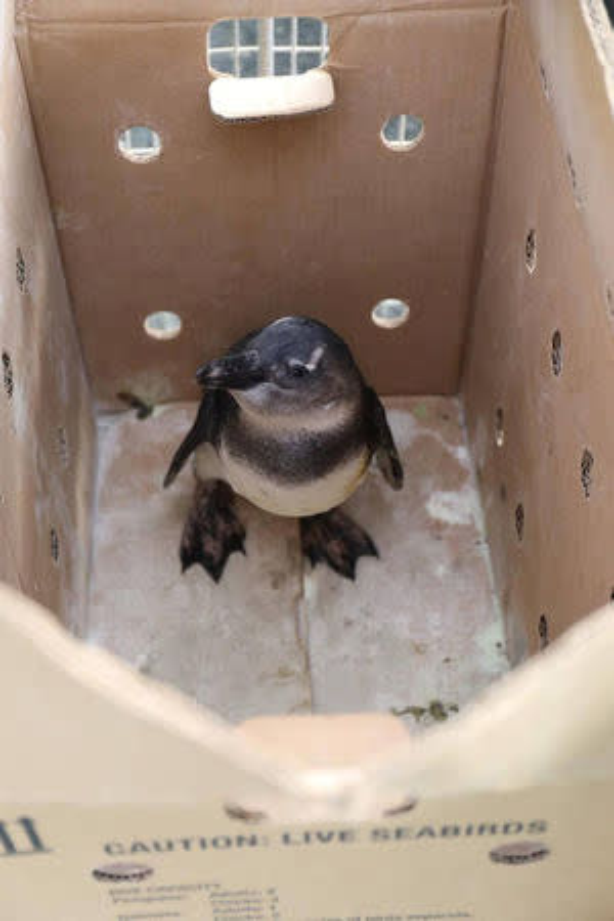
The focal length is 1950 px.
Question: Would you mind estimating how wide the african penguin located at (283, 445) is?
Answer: around 0.18 m

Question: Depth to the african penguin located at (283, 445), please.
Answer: around 1.68 m

